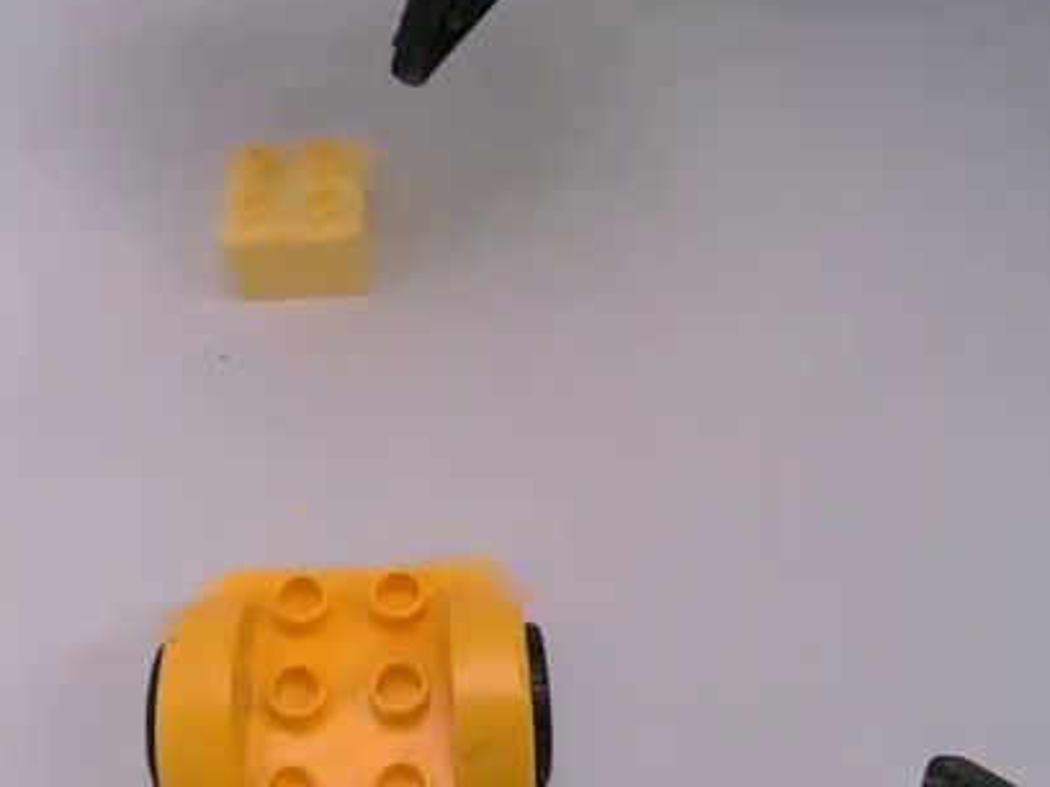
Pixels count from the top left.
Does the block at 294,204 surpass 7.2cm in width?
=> No
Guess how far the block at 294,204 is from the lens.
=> 233mm from the camera.
